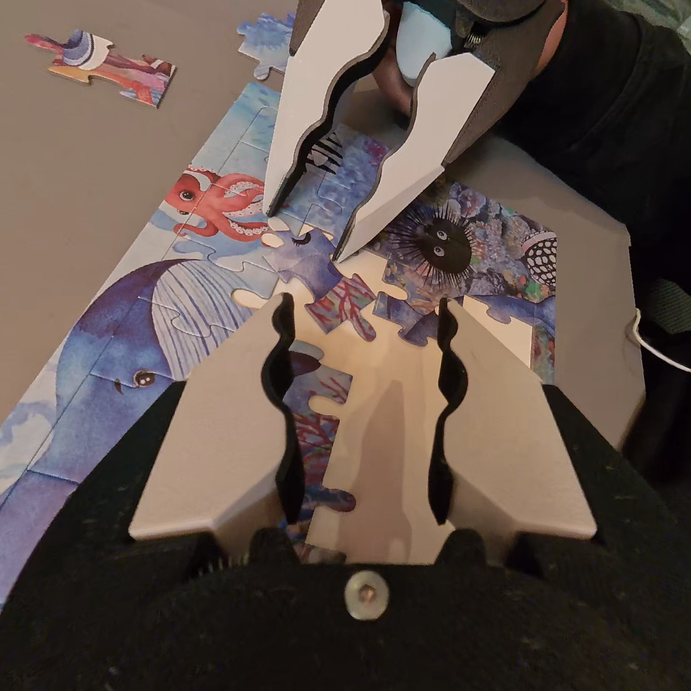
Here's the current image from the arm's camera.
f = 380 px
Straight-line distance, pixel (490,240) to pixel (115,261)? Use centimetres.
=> The distance from pixel (490,240) to pixel (115,261) is 19.8 centimeters.
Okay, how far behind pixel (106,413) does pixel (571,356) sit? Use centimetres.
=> Seen from the camera, pixel (571,356) lies further off than pixel (106,413) by about 6.9 centimeters.
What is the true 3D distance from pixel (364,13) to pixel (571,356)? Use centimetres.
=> A straight line from pixel (364,13) to pixel (571,356) would be 19.7 centimeters long.
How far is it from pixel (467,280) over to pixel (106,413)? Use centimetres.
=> Pixel (467,280) and pixel (106,413) sit about 17.9 centimeters from each other.
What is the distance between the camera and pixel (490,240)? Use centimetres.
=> By my estimate, pixel (490,240) is 22.6 centimeters from the camera.
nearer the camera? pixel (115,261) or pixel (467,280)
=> The nearer to the camera, of pixel (115,261) and pixel (467,280), is pixel (115,261).
